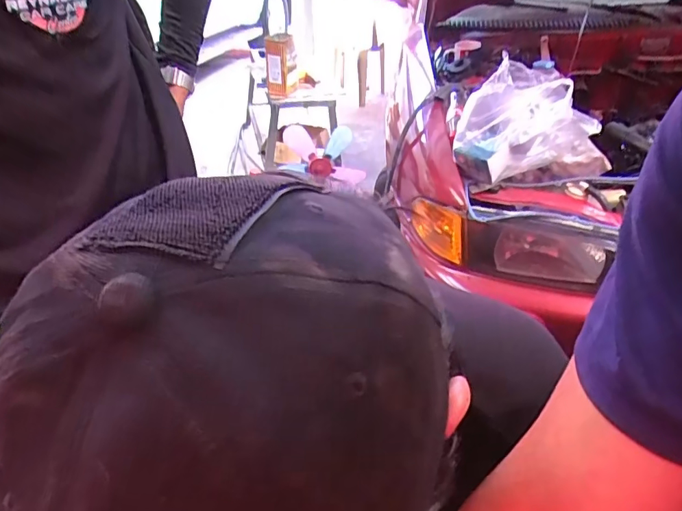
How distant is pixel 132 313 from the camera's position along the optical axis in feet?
0.438

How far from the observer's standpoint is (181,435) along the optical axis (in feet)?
0.407

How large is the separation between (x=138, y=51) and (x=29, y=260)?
0.304 metres

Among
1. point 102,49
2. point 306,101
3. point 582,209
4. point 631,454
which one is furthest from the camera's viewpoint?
point 306,101

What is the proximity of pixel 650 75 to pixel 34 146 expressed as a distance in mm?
1672

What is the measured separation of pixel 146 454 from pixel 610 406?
21.2cm

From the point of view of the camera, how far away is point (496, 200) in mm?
1015

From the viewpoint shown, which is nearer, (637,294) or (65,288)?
(65,288)

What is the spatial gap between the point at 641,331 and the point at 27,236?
0.672 metres

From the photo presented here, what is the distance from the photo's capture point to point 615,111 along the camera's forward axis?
1.527m

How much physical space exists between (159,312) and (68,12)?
54.5 centimetres

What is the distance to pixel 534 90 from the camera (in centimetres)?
92.8

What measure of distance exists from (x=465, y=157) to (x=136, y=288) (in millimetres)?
963

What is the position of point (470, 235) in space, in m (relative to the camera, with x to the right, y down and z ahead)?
(0.267, -0.042, 0.988)

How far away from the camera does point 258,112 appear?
2729 millimetres

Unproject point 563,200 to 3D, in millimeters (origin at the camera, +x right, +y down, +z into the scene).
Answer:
(458, -114, 977)

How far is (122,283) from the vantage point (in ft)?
0.446

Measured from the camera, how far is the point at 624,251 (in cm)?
24.7

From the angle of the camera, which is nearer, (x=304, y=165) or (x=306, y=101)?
(x=304, y=165)

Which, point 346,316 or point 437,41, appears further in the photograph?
point 437,41

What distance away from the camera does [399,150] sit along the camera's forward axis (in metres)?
1.229

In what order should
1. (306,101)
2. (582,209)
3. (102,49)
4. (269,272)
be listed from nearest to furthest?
(269,272)
(102,49)
(582,209)
(306,101)

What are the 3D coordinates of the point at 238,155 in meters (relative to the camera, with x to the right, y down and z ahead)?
(-0.572, -0.559, 2.761)
